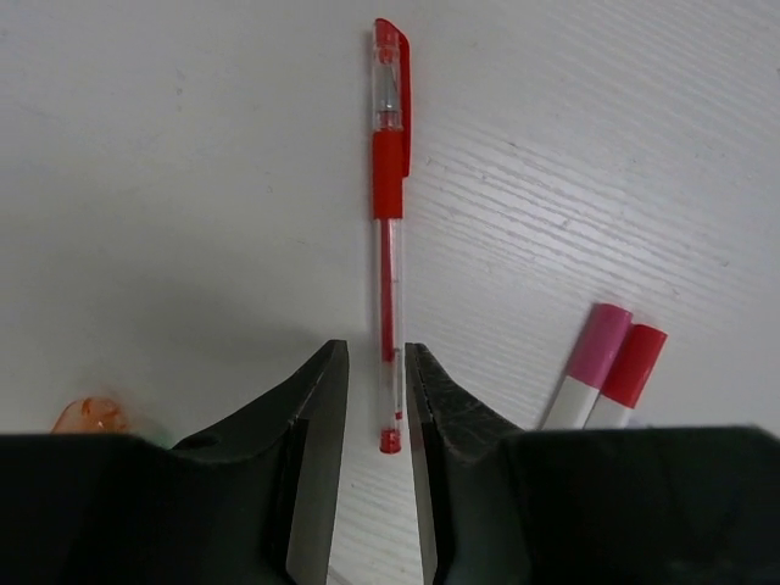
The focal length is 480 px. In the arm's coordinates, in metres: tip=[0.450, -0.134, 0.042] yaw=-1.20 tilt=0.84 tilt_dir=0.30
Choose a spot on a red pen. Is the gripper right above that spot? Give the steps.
Red pen: at (391, 145)
Going straight down, the gripper lands at: (372, 340)
Gap right in the picture ≈ 0.007 m
Gap up in the picture ≈ 0.067 m
Picture right, in the arm's axes = (cos(yaw), sin(yaw)) = (cos(-1.20), sin(-1.20)) = (0.362, -0.932)
Picture up, in the arm's axes = (-sin(yaw), cos(yaw)) = (0.932, 0.362)
Move = gap right · picture right + gap up · picture up = 0.007 · (0.362, -0.932) + 0.067 · (0.932, 0.362) = (0.065, 0.018) m
Target = tip + move = (0.450, -0.134) + (0.065, 0.018) = (0.515, -0.116) m
Length of the move = √(0.065² + 0.018²) = 0.067 m
Lined up (within 0.02 m)? 0.067 ≥ 0.02, so no
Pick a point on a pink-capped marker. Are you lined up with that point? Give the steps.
Pink-capped marker: at (602, 335)
Going straight down, the gripper lands at: (372, 340)
Gap right in the picture ≈ 0.083 m
Gap up in the picture ≈ 0.001 m
Picture right, in the arm's axes = (cos(yaw), sin(yaw)) = (cos(-1.20), sin(-1.20)) = (0.362, -0.932)
Picture up, in the arm's axes = (-sin(yaw), cos(yaw)) = (0.932, 0.362)
Move = gap right · picture right + gap up · picture up = 0.083 · (0.362, -0.932) + 0.001 · (0.932, 0.362) = (0.031, -0.077) m
Target = tip + move = (0.450, -0.134) + (0.031, -0.077) = (0.481, -0.211) m
Length of the move = √(0.031² + (-0.077)²) = 0.083 m
Lined up (within 0.02 m)? 0.083 ≥ 0.02, so no
